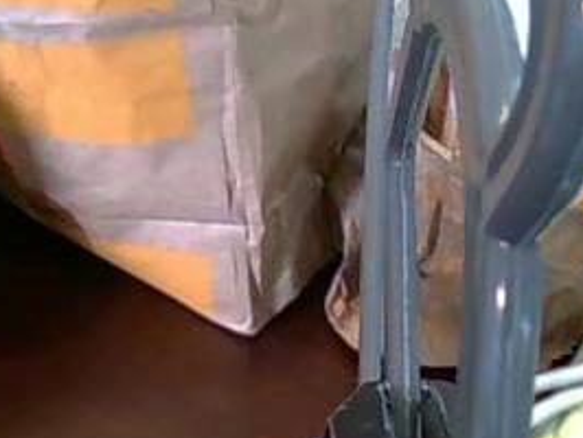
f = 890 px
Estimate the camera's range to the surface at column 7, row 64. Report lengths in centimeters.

Roughly 27.8 cm

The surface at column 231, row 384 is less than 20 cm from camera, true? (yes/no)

No

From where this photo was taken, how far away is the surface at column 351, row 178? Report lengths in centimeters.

Roughly 33.1 cm

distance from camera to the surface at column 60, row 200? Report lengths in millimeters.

Roughly 317 mm

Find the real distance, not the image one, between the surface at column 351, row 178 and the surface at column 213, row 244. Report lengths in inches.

Roughly 2.3 in

